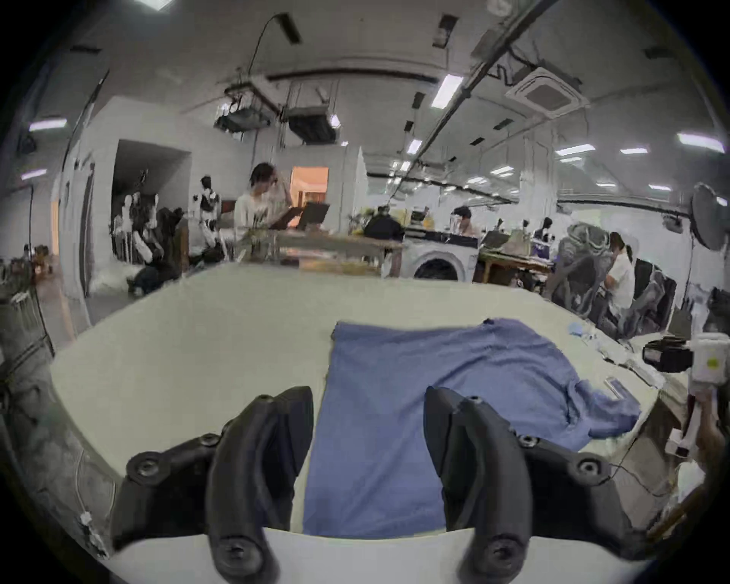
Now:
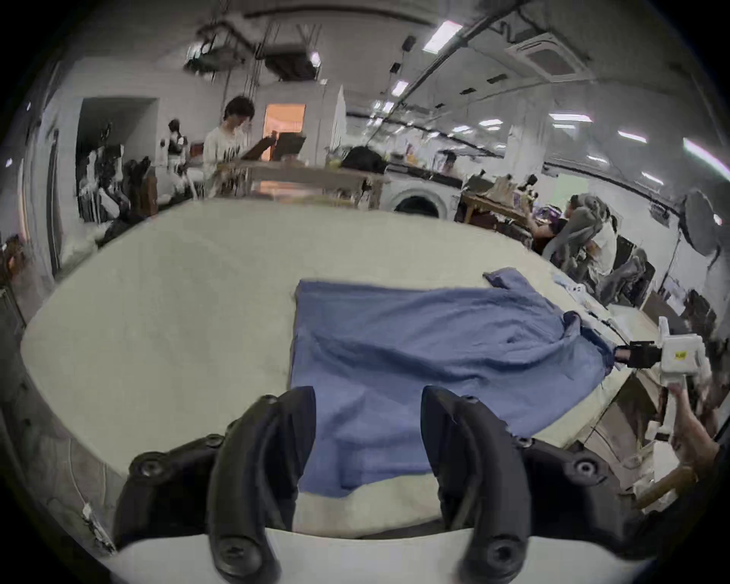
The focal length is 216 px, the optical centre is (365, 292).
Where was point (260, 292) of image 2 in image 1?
[290, 366]
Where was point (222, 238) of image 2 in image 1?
[254, 306]
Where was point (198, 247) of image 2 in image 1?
[231, 313]
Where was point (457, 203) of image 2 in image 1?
[475, 262]
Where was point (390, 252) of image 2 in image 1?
[409, 323]
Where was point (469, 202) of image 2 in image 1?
[487, 258]
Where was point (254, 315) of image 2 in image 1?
[285, 387]
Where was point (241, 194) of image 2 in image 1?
[270, 259]
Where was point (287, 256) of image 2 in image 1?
[314, 330]
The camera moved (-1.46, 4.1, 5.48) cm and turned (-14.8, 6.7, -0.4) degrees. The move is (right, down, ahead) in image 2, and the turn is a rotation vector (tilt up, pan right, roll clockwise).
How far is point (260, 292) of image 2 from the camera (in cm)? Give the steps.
In image 1: (290, 366)
Lens distortion: too large to triangulate
Depth ≈ 35.0 cm
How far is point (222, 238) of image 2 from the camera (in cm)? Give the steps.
In image 1: (254, 306)
Lens distortion: too large to triangulate
Depth ≈ 54.6 cm
